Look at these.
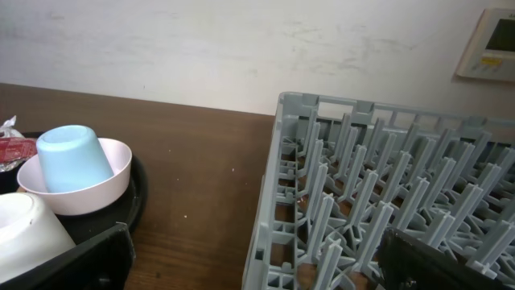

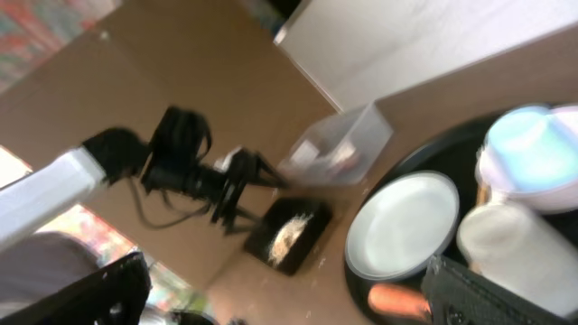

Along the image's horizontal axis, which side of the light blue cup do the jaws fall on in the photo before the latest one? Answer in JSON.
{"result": "right"}
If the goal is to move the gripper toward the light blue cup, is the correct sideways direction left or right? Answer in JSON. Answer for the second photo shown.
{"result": "right"}
